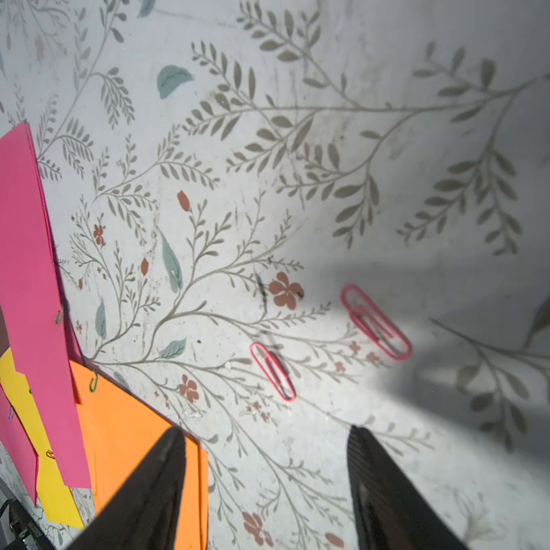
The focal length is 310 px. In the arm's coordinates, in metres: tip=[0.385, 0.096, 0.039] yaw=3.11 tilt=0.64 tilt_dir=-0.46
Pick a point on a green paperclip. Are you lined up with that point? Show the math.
Green paperclip: pixel (93, 382)
Spot straight below the gripper: (318, 393)
Gap right in the picture ≈ -0.187 m
Gap up in the picture ≈ -0.060 m, after correcting for the viewing angle (in raw pixels, the point is above the landing spot)
Picture right, in the arm's axes = (cos(yaw), sin(yaw)) = (cos(3.11), sin(3.11)) = (-1.000, 0.032)
Picture up, in the arm's axes = (-sin(yaw), cos(yaw)) = (-0.032, -1.000)
Move = gap right * picture right + gap up * picture up = -0.187 * (-1.000, 0.032) + (-0.060) * (-0.032, -1.000) = (0.189, 0.054) m
Goal = tip + move = (0.385, 0.096) + (0.189, 0.054) = (0.574, 0.150) m
Length of the move = sqrt(0.189^2 + 0.054^2) = 0.197 m
Lined up (within 0.02 m)? 0.197 >= 0.02, so no
